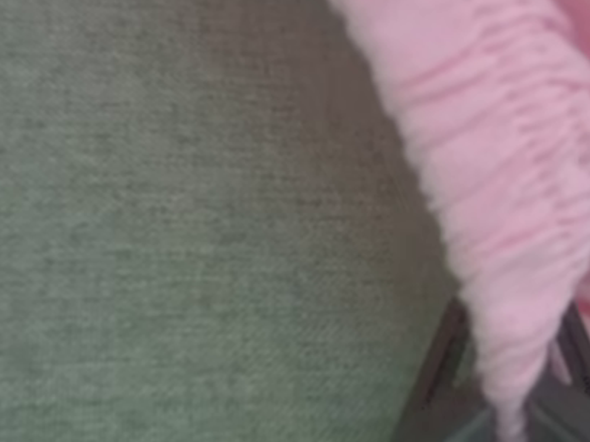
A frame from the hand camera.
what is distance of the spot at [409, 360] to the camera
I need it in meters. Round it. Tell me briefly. 0.10 meters.
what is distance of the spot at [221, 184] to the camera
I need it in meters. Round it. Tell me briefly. 0.11 meters.
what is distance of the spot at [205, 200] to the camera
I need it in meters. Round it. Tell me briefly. 0.11 meters.
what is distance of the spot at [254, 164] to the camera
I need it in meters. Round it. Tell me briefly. 0.12 meters.
